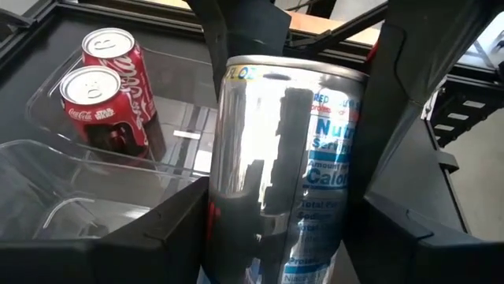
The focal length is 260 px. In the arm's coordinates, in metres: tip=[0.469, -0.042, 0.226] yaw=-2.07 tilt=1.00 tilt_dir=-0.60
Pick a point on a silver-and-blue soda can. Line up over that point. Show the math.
Silver-and-blue soda can: at (284, 158)
Going straight down, the gripper lands at: (277, 188)
Offset right in the picture ≈ -0.008 m, after correcting for the viewing angle (in raw pixels, the point is right of the landing spot)
Offset up in the picture ≈ -0.012 m, after correcting for the viewing angle (in raw pixels, the point is above the landing spot)
Picture right, in the arm's axes = (cos(yaw), sin(yaw)) = (cos(-2.07), sin(-2.07)) = (-0.479, -0.878)
Picture up, in the arm's axes = (-sin(yaw), cos(yaw)) = (0.878, -0.479)
Move = offset right × picture right + offset up × picture up = -0.008 × (-0.479, -0.878) + (-0.012) × (0.878, -0.479) = (-0.007, 0.013) m
Target = tip + move = (0.469, -0.042) + (-0.007, 0.013) = (0.462, -0.029) m
Length of the move = √((-0.007)² + 0.013²) = 0.015 m
Already lined up (within 0.02 m)? 0.015 < 0.02, so yes
